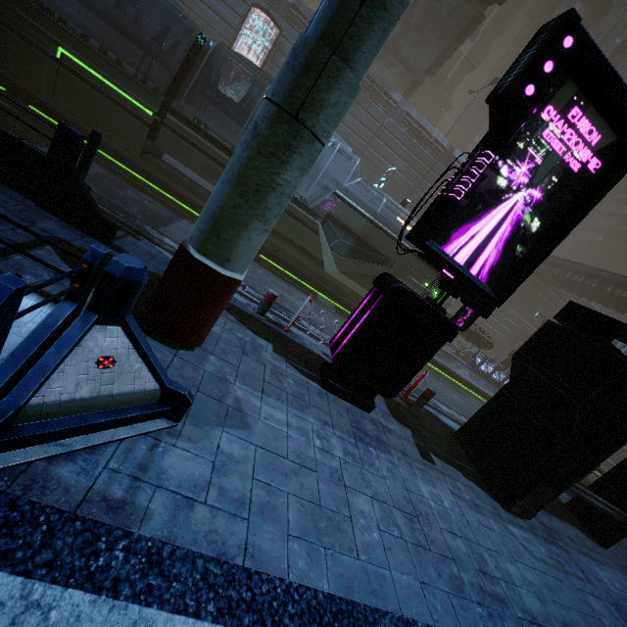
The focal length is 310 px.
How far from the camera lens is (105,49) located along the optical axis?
11156 millimetres

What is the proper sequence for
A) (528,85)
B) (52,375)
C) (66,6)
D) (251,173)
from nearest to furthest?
1. (52,375)
2. (251,173)
3. (528,85)
4. (66,6)

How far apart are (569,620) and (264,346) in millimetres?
5929

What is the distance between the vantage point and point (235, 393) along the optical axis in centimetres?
402

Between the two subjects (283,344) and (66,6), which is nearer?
(283,344)

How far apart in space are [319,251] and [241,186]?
10.6 meters

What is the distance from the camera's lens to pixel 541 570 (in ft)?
16.5

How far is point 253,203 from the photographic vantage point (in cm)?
340

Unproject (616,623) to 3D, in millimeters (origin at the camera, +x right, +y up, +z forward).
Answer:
(4949, -5061, 5117)

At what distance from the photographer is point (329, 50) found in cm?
294

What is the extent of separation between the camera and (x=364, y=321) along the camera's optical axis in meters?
5.14

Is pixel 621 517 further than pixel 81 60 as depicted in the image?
No

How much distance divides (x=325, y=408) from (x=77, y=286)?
380 centimetres

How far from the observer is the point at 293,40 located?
24656 mm

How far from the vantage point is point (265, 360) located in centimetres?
516

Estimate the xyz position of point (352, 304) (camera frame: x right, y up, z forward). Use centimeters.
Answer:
(194, 47, 1573)

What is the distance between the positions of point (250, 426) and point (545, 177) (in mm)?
5438

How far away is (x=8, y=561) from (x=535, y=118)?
675 centimetres

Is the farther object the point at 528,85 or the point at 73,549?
the point at 528,85

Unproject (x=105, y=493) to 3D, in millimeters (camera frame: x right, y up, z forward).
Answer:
(-1493, -1289, 2248)

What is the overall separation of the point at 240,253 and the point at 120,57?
40.1ft

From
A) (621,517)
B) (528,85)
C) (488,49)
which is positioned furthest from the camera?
(488,49)

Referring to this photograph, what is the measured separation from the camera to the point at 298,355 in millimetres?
6094
